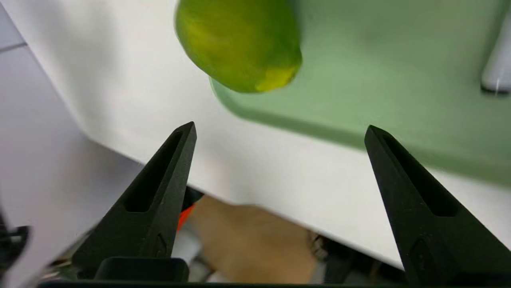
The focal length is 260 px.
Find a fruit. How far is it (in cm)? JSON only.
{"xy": [238, 34], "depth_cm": 13.3}
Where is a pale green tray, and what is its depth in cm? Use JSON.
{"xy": [396, 52], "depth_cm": 15.3}
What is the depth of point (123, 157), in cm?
64.9
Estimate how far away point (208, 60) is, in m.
0.143
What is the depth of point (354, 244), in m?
0.279
